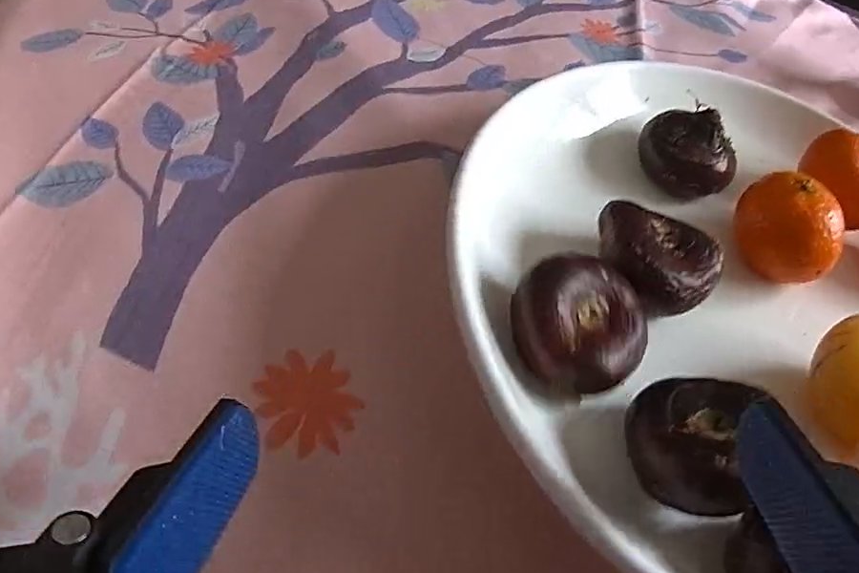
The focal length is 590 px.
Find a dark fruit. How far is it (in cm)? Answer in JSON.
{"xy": [576, 314], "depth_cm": 15.5}
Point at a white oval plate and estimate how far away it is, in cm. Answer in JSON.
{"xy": [538, 177], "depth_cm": 20.8}
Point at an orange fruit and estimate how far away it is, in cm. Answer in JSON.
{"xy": [787, 223], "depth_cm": 19.1}
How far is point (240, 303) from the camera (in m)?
0.173
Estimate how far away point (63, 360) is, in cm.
14.4
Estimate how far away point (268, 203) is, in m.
0.203
